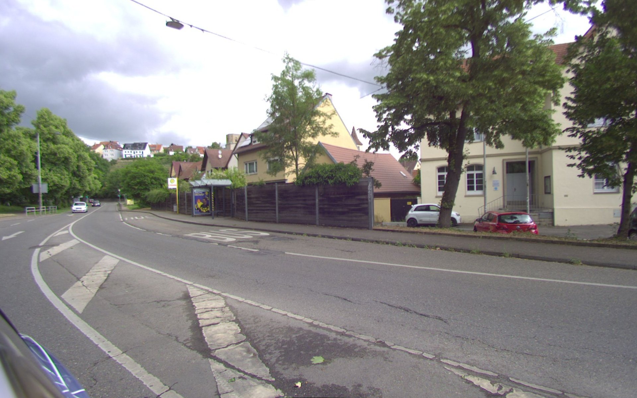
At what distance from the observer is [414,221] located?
22650mm

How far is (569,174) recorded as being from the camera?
19349 millimetres

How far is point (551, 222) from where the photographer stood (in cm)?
1980

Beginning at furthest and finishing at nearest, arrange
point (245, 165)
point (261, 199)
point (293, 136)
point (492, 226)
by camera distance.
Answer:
point (245, 165)
point (261, 199)
point (293, 136)
point (492, 226)

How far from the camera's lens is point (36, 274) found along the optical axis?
23.1 feet

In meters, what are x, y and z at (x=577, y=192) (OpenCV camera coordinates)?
(15.32, -0.28, 19.23)

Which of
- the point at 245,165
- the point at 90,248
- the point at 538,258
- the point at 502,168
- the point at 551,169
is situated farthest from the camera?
the point at 245,165

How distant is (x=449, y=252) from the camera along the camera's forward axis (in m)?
8.73

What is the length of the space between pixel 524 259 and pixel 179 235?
43.9 feet

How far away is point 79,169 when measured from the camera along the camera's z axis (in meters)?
58.9

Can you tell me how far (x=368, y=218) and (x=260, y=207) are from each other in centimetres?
749

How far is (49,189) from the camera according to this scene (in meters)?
47.4

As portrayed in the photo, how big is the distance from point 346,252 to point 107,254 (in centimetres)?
694

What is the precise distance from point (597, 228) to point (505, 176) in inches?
236

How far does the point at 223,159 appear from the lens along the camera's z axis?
58234mm

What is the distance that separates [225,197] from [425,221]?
14.6 m

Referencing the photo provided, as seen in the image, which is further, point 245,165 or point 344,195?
point 245,165

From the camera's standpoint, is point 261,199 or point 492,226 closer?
point 492,226

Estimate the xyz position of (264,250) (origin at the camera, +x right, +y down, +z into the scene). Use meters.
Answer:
(-1.50, 1.59, 10.24)

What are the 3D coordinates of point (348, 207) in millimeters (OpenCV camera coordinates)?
(1482, 381, 14056)

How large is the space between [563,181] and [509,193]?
4.12 metres

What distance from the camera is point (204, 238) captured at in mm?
13880
